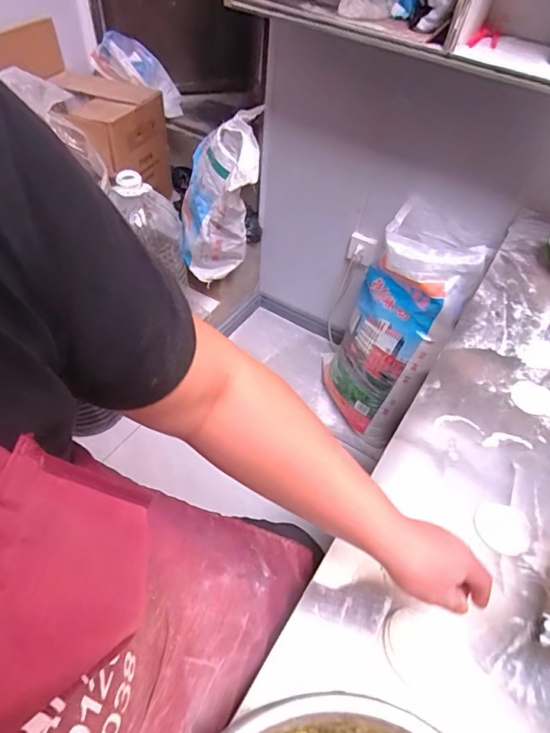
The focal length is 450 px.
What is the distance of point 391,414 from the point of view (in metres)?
1.417

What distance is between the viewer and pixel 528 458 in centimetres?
68.3

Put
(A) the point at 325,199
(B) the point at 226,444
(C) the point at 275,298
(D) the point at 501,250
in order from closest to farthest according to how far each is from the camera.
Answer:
(B) the point at 226,444 < (D) the point at 501,250 < (A) the point at 325,199 < (C) the point at 275,298

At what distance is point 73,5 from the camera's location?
1474mm

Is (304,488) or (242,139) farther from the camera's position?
(242,139)

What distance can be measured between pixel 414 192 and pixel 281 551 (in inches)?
41.54

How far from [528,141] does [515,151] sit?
45 mm

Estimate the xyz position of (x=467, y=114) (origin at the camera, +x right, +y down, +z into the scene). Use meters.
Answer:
(0.410, -0.536, 0.967)

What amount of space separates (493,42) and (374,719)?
1.163 metres

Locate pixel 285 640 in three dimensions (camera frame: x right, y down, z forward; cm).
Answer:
(1.2, 31.8, 50.8)

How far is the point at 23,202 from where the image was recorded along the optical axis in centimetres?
17.2

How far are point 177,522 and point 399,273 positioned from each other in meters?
0.926

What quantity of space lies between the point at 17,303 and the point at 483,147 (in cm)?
114.4

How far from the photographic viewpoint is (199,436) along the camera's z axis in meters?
0.373

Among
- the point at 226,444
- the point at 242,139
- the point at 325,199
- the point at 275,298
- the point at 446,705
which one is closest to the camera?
the point at 226,444

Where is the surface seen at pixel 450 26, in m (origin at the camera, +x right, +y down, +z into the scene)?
(0.316, -0.612, 0.821)

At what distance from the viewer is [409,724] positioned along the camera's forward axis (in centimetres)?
37.4

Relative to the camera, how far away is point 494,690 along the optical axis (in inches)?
19.11

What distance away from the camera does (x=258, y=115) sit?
4.618ft

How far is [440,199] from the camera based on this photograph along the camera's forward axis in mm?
1226

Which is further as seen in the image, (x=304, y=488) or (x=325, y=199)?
(x=325, y=199)

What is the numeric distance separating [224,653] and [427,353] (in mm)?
1050
